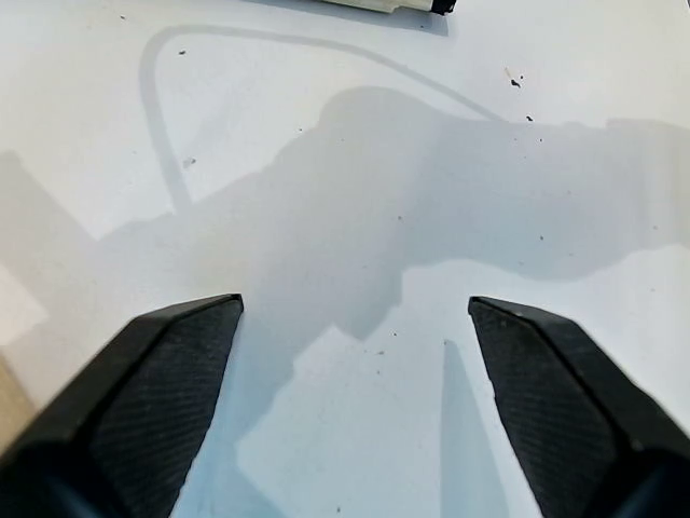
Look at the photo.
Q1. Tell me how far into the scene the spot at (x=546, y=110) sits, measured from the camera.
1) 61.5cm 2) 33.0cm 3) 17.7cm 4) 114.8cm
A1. 3) 17.7cm

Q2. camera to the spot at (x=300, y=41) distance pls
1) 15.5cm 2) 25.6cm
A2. 1) 15.5cm

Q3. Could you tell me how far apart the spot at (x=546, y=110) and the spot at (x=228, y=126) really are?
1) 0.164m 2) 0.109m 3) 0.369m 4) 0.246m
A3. 1) 0.164m

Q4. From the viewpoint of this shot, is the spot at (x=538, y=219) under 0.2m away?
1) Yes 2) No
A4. 1) Yes

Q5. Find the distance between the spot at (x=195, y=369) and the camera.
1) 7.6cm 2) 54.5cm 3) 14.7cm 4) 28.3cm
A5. 1) 7.6cm

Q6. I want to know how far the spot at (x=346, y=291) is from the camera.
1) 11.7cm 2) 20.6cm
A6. 1) 11.7cm

